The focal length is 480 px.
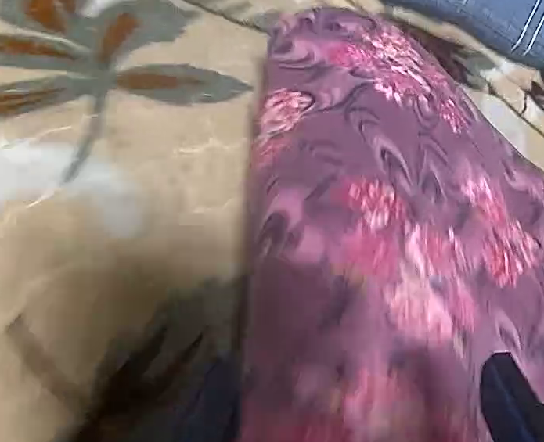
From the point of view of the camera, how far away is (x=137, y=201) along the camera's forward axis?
183 mm

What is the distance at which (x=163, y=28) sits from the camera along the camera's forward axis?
24.4 cm

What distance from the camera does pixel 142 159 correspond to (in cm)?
19.6

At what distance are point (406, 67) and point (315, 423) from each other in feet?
0.598

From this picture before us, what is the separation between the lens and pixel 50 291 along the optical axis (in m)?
0.155

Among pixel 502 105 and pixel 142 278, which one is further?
pixel 502 105

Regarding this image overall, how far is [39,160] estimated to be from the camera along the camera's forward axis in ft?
0.554

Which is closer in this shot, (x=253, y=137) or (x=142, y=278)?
(x=142, y=278)

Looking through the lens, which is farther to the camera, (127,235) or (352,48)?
(352,48)

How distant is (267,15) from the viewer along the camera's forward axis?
0.286 m

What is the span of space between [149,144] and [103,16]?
85 millimetres

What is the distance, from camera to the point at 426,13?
14.95 inches

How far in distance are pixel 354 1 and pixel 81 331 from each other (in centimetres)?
29.9

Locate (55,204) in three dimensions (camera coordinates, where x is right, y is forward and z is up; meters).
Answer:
(-0.080, 0.165, 0.006)

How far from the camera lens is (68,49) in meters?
0.204

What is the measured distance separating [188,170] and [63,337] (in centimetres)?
8.9

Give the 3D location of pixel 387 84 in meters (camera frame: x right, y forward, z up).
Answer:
(0.052, 0.216, 0.064)

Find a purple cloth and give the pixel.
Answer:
(404, 320)
